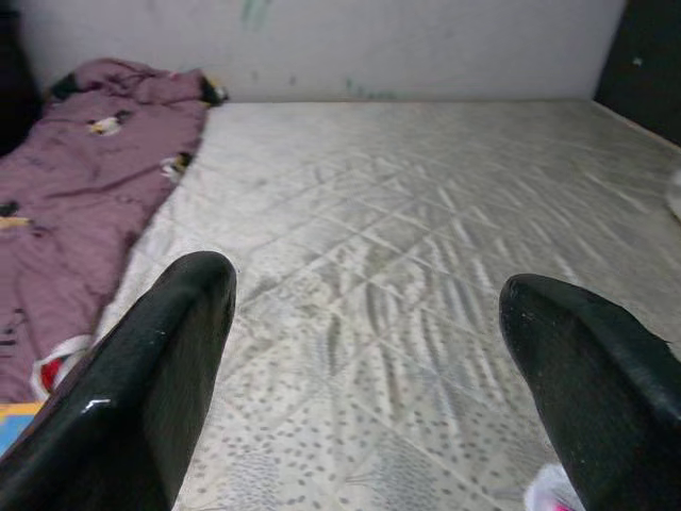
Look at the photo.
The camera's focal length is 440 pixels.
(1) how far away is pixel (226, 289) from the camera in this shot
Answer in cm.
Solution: Roughly 9.9cm.
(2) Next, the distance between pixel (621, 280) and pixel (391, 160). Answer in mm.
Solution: Roughly 555mm.
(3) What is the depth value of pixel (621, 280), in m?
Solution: Somewhere near 0.696m.
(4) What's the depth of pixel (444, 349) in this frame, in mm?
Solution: Depth: 572mm.
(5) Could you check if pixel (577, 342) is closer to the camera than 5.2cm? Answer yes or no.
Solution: No
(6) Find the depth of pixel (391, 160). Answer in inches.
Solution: The depth is 41.0in.
